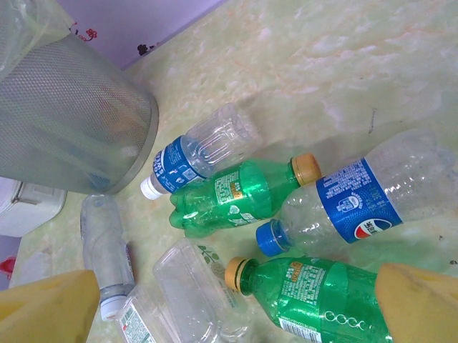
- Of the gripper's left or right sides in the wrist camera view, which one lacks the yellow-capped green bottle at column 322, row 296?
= left
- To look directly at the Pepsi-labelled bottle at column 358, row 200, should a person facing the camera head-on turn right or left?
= left
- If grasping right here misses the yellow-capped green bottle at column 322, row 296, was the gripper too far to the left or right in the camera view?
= left
